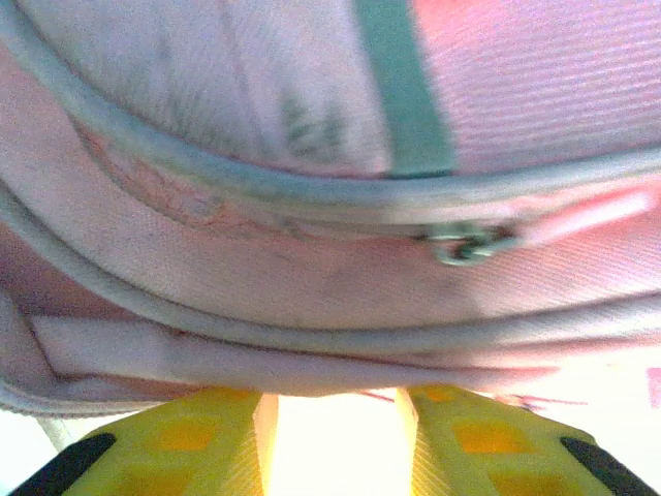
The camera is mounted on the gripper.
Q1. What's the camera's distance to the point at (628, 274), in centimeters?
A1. The point at (628, 274) sits about 6.9 cm away.

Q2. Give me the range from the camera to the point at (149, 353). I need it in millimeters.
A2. Around 78 mm.

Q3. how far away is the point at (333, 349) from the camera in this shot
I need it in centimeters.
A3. 7.7 cm, roughly.

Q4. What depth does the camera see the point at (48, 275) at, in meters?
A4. It's about 0.077 m away.

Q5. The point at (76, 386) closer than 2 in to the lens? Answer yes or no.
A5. No

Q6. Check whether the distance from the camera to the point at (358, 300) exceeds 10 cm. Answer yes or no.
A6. No

